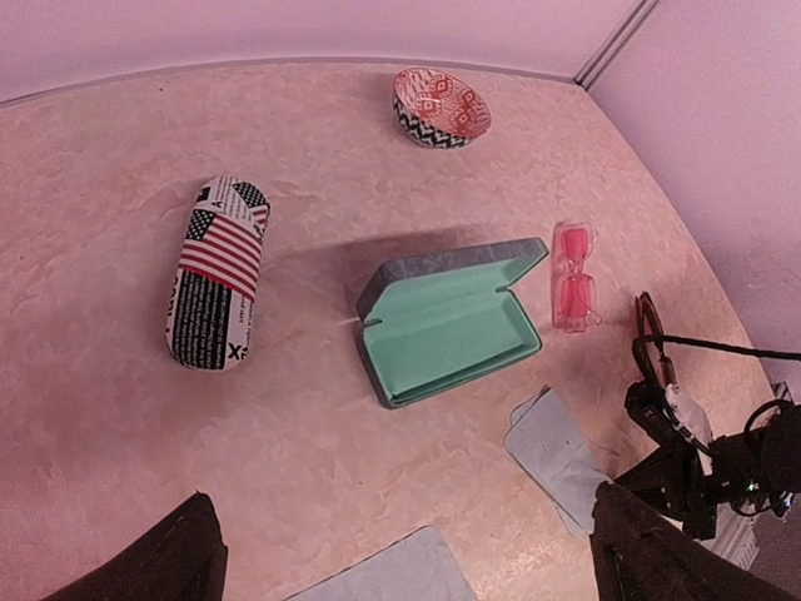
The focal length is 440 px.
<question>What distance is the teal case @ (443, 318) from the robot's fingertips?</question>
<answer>11.2 inches</answer>
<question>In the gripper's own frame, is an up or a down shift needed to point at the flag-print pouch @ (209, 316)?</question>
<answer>down</answer>
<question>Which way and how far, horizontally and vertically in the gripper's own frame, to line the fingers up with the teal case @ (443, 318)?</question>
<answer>1.4 inches to the right, then 3.6 inches down</answer>
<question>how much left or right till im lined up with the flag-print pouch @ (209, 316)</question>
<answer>5.0 inches to the left</answer>
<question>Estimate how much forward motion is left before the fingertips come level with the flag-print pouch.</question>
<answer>7.1 inches</answer>
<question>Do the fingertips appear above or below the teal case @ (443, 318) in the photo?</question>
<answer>below</answer>
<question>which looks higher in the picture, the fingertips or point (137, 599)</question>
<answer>the fingertips</answer>
